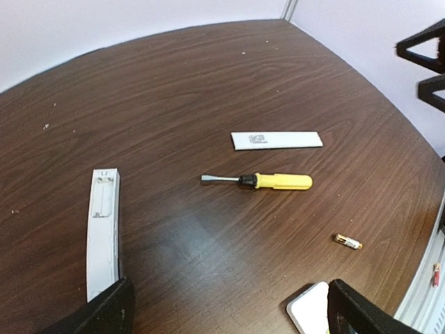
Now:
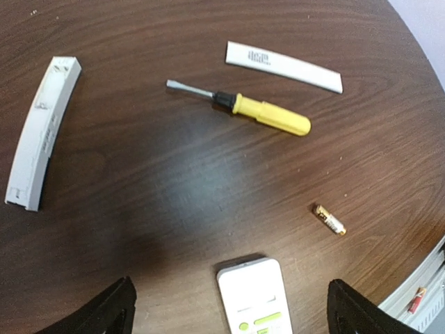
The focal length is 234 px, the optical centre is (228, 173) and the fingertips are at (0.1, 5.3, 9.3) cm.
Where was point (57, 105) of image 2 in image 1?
[114, 212]
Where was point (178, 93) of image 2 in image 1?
[211, 184]
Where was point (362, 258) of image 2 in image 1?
[381, 260]
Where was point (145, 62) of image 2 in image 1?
[174, 163]
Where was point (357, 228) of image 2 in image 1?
[369, 240]
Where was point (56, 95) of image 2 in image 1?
[110, 203]
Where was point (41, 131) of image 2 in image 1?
[108, 236]
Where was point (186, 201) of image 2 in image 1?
[246, 263]
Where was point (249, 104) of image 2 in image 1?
[266, 179]
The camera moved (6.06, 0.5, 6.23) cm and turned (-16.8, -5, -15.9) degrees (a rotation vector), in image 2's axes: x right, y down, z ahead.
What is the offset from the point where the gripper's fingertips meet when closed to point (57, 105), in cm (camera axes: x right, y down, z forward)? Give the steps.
Same point in image 1: (114, 212)
Lens distortion: too large to triangulate
Depth ≈ 17.1 cm
Right of the camera ≈ -15.9 cm
Down from the camera ≈ -6.3 cm
From the fingertips = (right, down, depth) - fingertips = (-15.9, -6.3, 17.1) - (0.1, 5.3, 9.3) = (-16.0, -11.6, 7.8) cm
Between the fingers? no
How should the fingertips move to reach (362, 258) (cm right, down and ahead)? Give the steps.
Same point in image 1: (381, 260)
Lens distortion: too large to triangulate
Depth ≈ 22.7 cm
Right of the camera ≈ 15.3 cm
Down from the camera ≈ 9.7 cm
From the fingertips = (right, down, depth) - fingertips = (15.3, 9.7, 22.7) - (0.1, 5.3, 9.3) = (15.2, 4.4, 13.4) cm
Between the fingers? no
